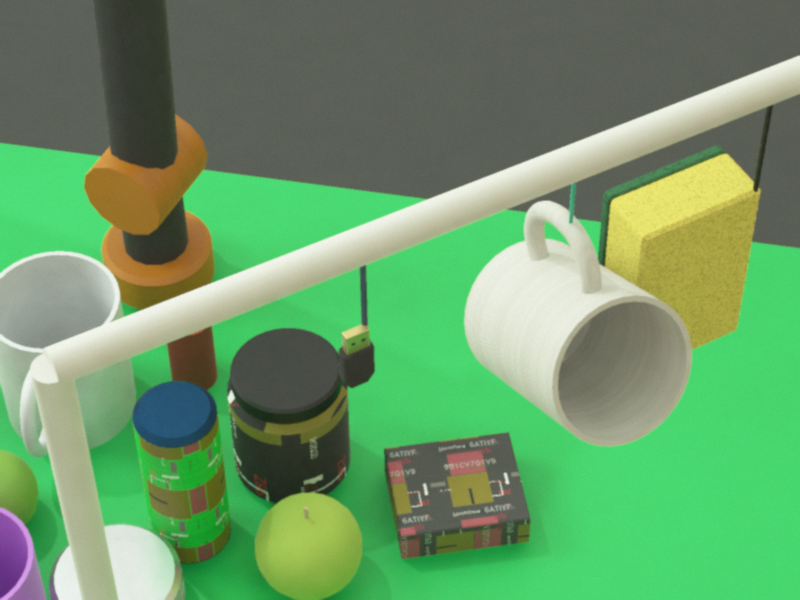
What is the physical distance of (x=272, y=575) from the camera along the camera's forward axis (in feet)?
4.214

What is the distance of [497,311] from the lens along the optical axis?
0.993 m

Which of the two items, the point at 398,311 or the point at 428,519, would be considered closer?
the point at 428,519

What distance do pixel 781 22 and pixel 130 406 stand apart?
6.232 feet

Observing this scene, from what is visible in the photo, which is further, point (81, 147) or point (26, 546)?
point (81, 147)

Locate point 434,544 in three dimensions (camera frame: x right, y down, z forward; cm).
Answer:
(2.3, 16.2, 133.0)

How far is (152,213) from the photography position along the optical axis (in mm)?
1403

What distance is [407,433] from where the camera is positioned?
1408 millimetres

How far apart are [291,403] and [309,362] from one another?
3.6cm

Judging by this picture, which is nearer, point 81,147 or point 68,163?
point 68,163

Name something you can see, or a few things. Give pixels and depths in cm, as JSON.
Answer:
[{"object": "mug", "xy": [607, 354], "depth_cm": 103.1}, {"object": "can", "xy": [183, 468], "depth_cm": 125.4}]

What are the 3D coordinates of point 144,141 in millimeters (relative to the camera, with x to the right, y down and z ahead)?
(-175, -108, 1375)

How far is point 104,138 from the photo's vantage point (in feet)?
9.562

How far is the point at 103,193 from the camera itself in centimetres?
141.4

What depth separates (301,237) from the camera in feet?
5.036

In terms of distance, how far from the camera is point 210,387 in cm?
143.6

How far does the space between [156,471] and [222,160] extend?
165.3 cm

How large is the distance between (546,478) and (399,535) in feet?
0.388
